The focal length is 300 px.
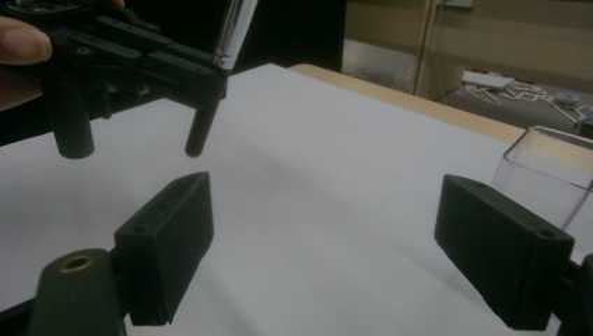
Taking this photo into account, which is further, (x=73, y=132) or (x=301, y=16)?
(x=301, y=16)

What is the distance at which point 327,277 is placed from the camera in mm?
238

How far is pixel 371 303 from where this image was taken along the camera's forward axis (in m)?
0.220

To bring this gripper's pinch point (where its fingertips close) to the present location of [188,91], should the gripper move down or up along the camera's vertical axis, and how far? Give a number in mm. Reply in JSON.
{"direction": "up", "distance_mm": 52}

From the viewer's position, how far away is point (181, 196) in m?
0.079

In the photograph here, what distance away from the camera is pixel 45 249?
27.3 cm

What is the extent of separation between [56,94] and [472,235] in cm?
24.5

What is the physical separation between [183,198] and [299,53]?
155.6 cm

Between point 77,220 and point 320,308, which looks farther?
point 77,220

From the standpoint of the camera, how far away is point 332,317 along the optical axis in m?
0.213

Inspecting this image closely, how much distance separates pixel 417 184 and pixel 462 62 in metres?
1.475

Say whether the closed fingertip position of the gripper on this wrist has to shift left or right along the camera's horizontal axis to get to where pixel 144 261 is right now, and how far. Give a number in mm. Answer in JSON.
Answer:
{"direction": "left", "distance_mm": 41}

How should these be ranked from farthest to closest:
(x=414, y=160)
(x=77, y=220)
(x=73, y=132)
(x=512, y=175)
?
1. (x=414, y=160)
2. (x=77, y=220)
3. (x=73, y=132)
4. (x=512, y=175)

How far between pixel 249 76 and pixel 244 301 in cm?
46.6

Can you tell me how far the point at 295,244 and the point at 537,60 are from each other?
1.526 m

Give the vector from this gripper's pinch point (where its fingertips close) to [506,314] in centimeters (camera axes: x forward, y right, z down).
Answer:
(-4.3, 4.0, 2.5)

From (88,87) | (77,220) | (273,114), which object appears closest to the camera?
(88,87)

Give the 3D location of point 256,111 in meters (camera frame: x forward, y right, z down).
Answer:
(0.477, -0.062, -0.091)

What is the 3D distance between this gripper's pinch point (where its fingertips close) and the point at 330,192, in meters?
0.209

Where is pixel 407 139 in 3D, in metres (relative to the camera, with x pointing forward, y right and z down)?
(0.393, 0.145, -0.039)

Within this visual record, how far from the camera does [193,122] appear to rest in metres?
0.190

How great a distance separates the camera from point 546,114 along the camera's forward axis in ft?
5.604

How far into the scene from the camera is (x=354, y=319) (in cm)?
21.2

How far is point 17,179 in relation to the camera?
358 millimetres

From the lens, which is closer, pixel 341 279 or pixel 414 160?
pixel 341 279

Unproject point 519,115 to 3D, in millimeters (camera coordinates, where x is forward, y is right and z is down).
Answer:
(1712, 1272, -305)

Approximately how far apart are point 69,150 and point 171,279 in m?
0.215
